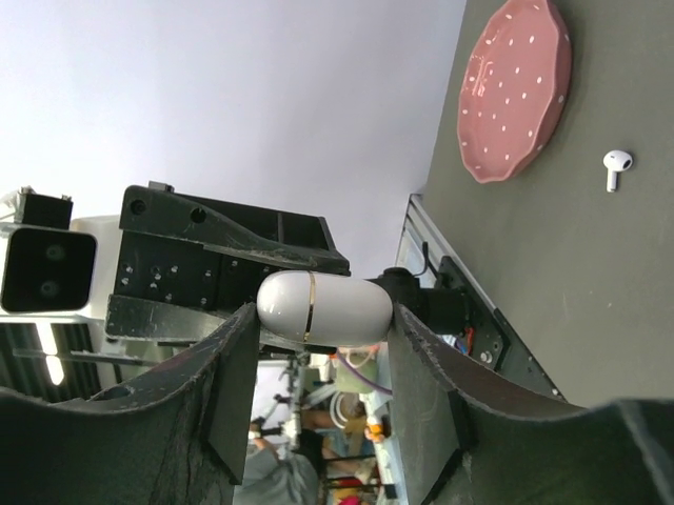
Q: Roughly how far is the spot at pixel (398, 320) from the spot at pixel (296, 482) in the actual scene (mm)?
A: 2298 millimeters
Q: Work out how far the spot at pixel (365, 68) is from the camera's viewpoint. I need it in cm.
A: 66.6 centimeters
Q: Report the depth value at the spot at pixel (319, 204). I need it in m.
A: 0.779 meters
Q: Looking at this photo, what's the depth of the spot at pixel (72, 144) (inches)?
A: 26.2 inches
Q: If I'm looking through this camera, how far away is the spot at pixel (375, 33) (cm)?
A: 64.1 centimeters
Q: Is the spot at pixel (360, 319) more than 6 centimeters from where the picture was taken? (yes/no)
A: yes
